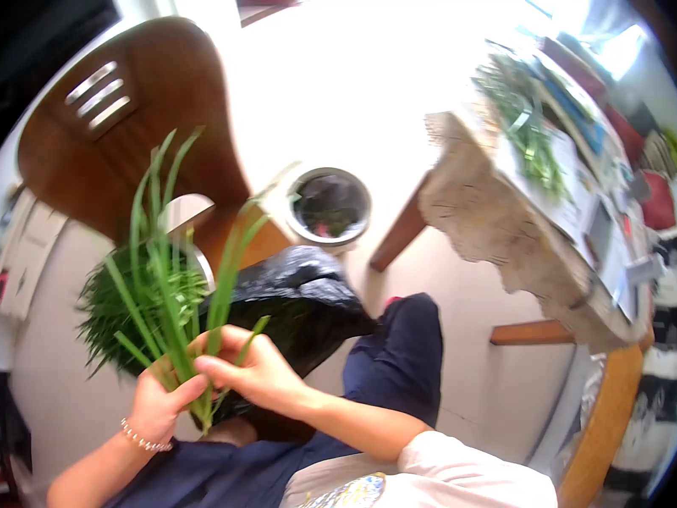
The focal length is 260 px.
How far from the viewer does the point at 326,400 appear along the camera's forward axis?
0.763 ft

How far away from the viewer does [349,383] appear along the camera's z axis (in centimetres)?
52.6

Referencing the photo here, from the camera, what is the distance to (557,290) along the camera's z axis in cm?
30.3

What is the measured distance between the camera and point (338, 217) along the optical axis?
932 millimetres

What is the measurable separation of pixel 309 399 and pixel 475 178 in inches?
14.49

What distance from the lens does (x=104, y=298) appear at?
1.272ft

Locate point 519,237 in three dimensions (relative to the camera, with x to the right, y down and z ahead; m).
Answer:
(0.275, -0.029, 0.325)

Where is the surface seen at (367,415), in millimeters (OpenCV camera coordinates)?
(36, 183, 256)

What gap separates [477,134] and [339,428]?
42.4 cm

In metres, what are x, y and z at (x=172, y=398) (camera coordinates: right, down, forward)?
(-0.162, 0.141, 0.188)

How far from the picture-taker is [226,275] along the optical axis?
238 mm

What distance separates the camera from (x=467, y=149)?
1.091 feet

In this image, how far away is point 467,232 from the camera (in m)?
0.424

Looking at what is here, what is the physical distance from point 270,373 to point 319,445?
239 millimetres

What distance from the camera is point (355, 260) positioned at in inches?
39.79

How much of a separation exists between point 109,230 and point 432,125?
0.660 meters
